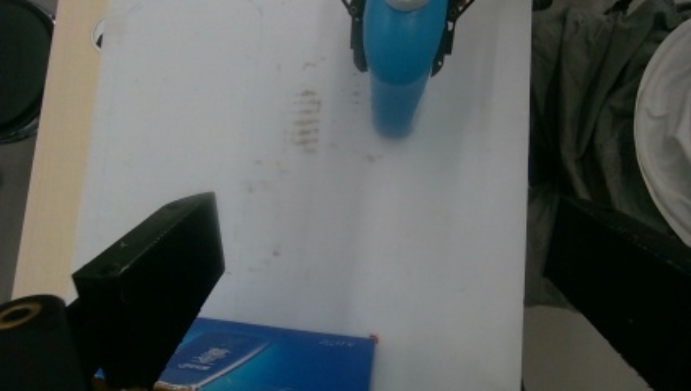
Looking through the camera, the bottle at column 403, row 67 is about 231 mm away.
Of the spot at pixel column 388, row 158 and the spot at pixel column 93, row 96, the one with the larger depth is the spot at pixel column 93, row 96.
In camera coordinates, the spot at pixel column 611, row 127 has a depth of 447 mm.
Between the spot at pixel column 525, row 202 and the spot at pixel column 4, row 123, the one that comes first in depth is the spot at pixel column 525, row 202.
